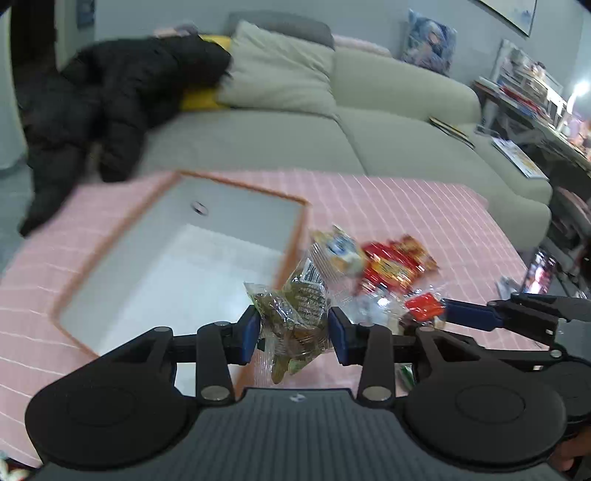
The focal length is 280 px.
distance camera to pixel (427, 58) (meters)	1.08
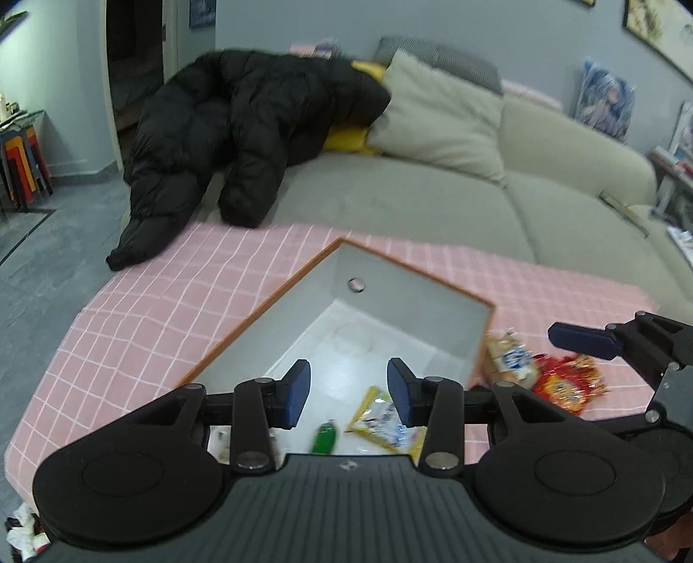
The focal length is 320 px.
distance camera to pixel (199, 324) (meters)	0.41
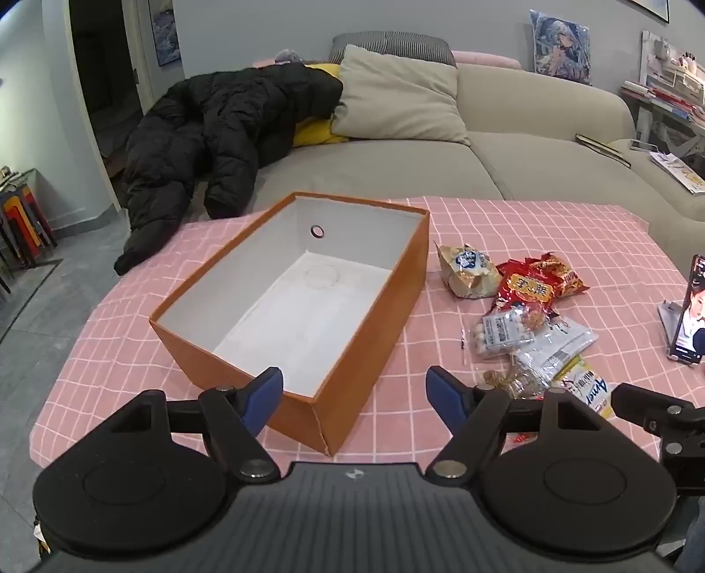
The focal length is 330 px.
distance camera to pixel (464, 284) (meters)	0.40
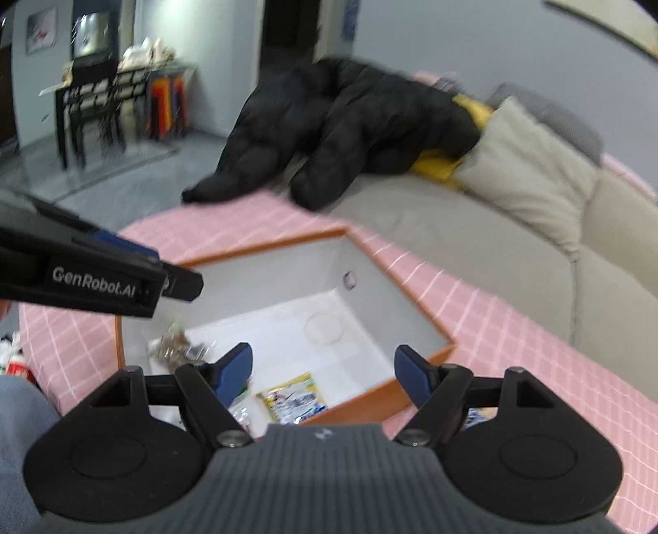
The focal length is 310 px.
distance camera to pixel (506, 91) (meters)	0.88
